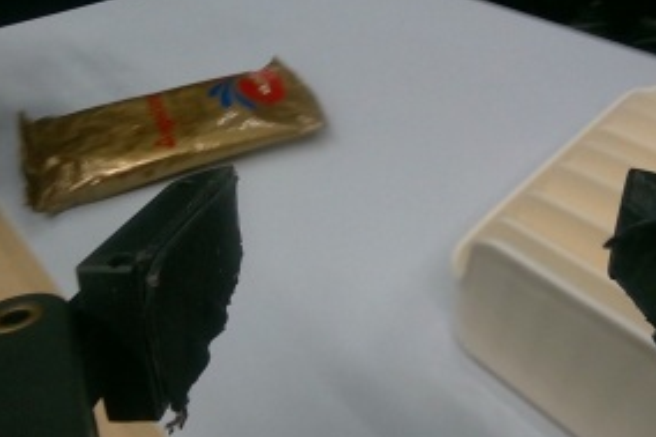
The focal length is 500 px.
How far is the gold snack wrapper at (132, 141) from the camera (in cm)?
32.2
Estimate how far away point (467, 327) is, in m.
0.217
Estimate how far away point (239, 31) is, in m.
0.508
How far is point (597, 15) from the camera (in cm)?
196.8
